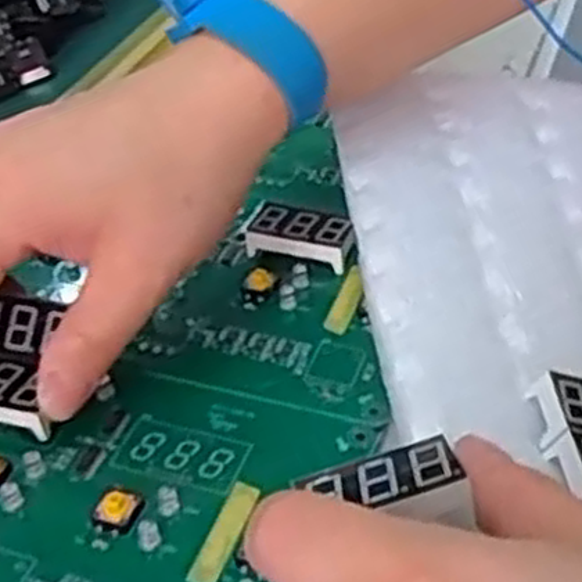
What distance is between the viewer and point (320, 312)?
1.130 feet

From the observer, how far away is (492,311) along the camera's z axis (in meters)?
0.292

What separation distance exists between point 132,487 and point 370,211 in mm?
111

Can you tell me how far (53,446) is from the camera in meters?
0.304

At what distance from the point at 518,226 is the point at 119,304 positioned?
0.133 metres

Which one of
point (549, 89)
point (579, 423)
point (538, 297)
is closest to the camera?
point (579, 423)

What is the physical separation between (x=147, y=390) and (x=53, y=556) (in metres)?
0.064

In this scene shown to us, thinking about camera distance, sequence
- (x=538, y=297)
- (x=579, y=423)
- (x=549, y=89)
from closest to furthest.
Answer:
(x=579, y=423) < (x=538, y=297) < (x=549, y=89)

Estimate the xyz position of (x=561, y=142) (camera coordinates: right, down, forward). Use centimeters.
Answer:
(10.2, -5.6, 36.0)

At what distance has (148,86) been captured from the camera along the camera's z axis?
0.971 feet

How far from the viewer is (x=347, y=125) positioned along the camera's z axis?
34.8cm

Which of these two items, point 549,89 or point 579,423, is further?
point 549,89

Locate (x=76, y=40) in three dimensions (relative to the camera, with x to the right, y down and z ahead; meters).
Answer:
(-0.107, -0.126, 0.493)

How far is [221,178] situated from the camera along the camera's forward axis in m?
0.293

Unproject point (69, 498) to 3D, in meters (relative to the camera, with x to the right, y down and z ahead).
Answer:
(-0.064, 0.060, 0.291)

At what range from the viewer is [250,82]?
0.958 feet

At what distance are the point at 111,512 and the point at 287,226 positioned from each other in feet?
0.423

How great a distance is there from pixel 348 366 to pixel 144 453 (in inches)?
2.78

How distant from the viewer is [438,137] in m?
0.348

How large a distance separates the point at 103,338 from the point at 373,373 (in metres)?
0.088

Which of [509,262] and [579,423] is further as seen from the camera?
[509,262]

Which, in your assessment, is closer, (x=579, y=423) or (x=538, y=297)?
(x=579, y=423)

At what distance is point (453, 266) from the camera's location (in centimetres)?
29.9
